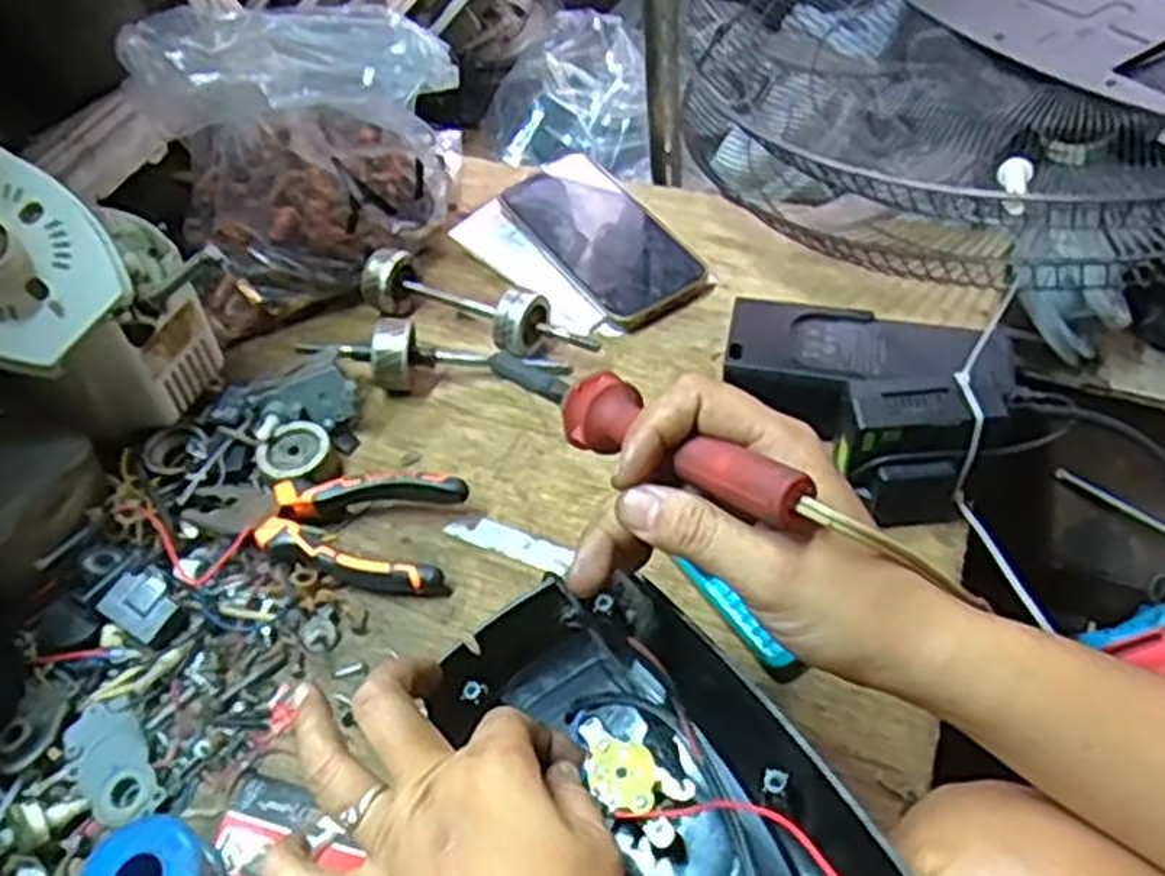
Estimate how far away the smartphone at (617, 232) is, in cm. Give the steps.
Edges: (538, 171), (673, 309)
True span parallel to the image plane ~ 13.6 cm
Span in the image = sqrt((673 - 538)**2 + (309 - 171)**2) = 193 px
Focal length ~ 970 px
Distance = focal length * true span / span in the image = 970 * 13.6 / 193 = 68.4 cm
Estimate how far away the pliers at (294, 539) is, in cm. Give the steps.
Edges: (185, 518), (468, 487)
True span parallel to the image plane ~ 15.9 cm
Span in the image = sqrt((468 - 185)**2 + (518 - 487)**2) = 285 px
Distance = focal length * true span / span in the image = 970 * 15.9 / 285 = 54.1 cm
